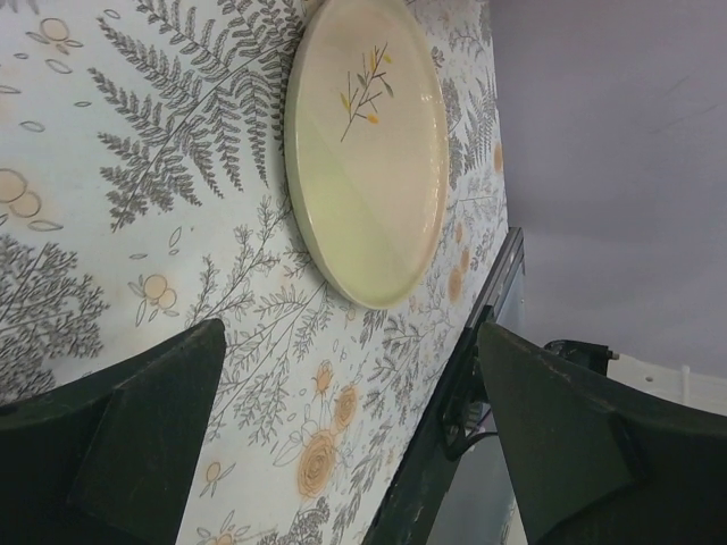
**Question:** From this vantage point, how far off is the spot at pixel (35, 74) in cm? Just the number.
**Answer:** 13.5

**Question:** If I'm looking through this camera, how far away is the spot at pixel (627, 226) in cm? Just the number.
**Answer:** 63.5

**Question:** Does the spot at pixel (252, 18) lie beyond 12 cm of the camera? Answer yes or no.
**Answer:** Yes.

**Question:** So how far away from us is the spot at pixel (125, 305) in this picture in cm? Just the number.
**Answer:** 16.5

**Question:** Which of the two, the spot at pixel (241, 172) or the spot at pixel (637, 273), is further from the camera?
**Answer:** spot at pixel (637, 273)

